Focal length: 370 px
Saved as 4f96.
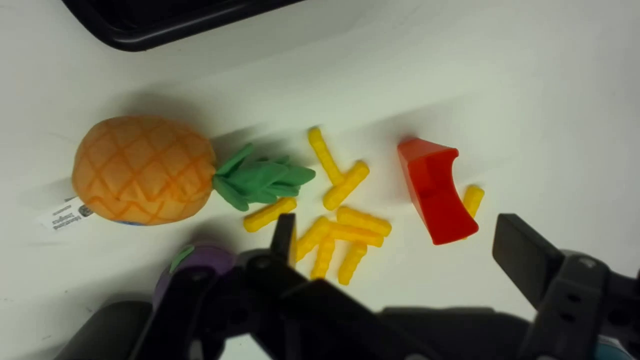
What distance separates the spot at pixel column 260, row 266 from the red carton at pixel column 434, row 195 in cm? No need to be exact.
24 cm
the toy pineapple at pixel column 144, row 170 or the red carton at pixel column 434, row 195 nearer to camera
the toy pineapple
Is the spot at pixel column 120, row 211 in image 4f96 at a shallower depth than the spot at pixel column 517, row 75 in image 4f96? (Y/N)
Y
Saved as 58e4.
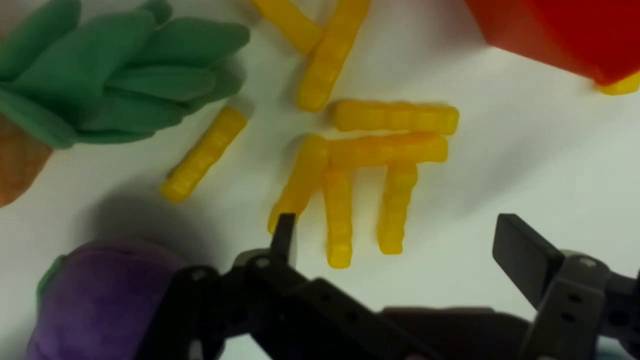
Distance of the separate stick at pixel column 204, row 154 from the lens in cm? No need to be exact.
16 cm
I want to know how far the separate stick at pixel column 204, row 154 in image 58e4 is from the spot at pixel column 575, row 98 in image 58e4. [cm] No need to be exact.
17 cm
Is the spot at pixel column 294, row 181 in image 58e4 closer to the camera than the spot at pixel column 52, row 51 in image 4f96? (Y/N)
Y
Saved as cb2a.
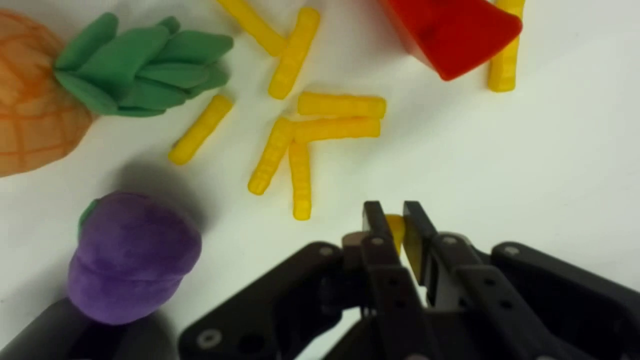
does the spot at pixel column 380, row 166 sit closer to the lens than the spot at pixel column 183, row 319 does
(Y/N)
Y
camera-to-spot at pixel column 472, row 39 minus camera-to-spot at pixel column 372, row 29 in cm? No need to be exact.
-5 cm
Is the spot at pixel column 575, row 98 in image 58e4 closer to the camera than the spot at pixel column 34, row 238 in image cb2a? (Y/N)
Y
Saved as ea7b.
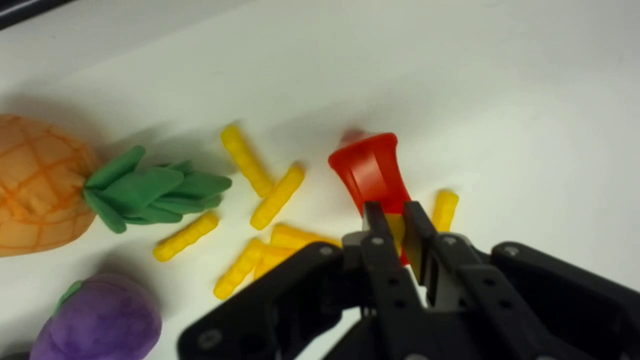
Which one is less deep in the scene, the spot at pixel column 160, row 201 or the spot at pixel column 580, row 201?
the spot at pixel column 160, row 201
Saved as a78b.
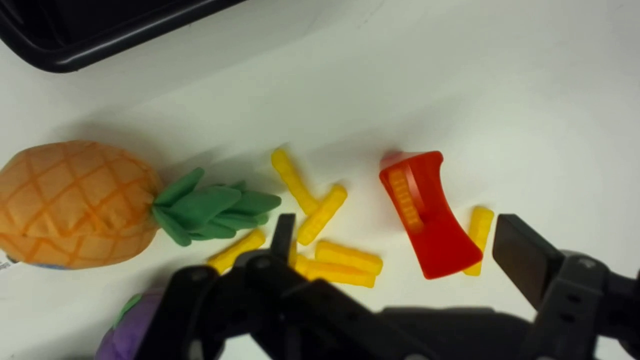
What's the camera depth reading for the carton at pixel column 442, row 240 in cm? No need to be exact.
23 cm
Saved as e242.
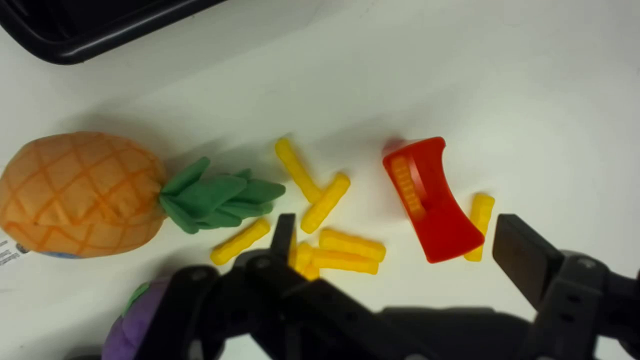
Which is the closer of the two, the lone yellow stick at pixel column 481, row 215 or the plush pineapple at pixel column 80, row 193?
the plush pineapple
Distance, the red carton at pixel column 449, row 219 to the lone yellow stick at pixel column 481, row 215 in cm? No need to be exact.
6 cm
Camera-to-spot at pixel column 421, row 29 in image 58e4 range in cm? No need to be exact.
15 cm
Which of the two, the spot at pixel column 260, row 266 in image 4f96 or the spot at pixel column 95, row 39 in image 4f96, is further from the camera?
the spot at pixel column 95, row 39 in image 4f96
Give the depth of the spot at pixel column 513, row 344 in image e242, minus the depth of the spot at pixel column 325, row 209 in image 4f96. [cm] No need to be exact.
-26 cm
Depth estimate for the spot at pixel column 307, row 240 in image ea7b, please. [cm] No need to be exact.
27 cm
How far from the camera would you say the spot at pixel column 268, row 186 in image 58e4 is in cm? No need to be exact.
18 cm
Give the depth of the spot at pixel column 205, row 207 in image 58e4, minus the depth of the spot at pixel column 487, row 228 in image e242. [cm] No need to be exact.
-10 cm
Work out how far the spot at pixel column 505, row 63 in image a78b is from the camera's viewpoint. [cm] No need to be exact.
26 cm
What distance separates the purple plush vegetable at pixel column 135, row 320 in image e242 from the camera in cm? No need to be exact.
25 cm
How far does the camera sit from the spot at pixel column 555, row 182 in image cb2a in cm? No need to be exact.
25 cm
